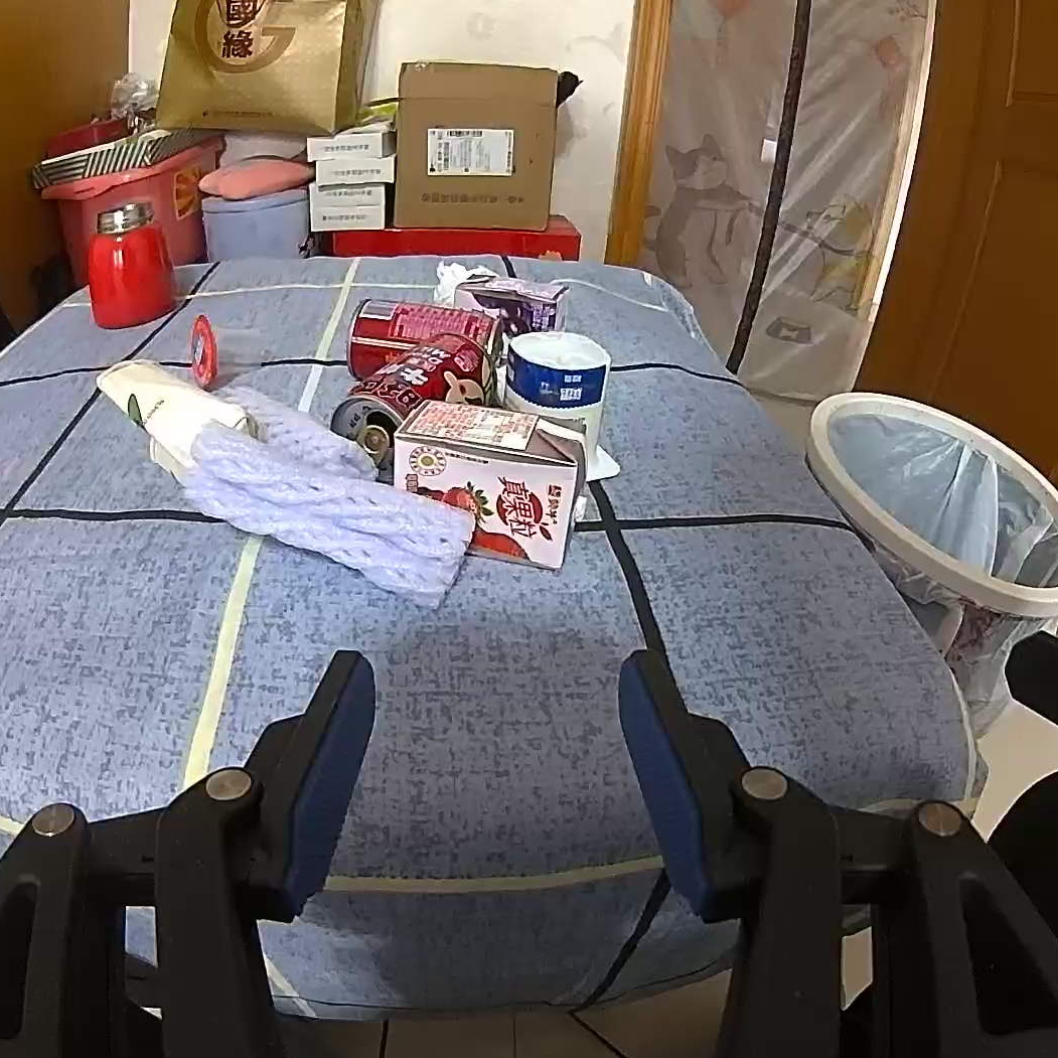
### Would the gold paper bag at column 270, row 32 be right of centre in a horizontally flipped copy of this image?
yes

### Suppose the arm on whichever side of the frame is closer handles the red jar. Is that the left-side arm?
yes

